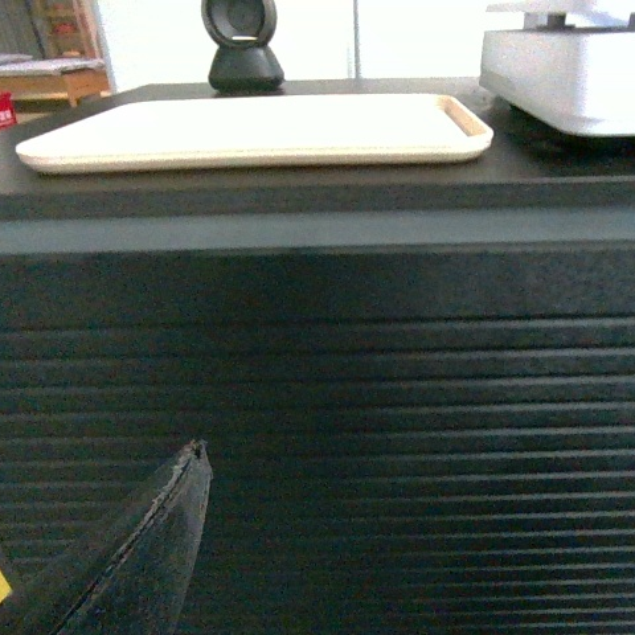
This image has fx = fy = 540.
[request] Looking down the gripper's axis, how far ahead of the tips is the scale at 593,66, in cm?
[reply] 25.7 cm
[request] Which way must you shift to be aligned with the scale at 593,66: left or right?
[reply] Right
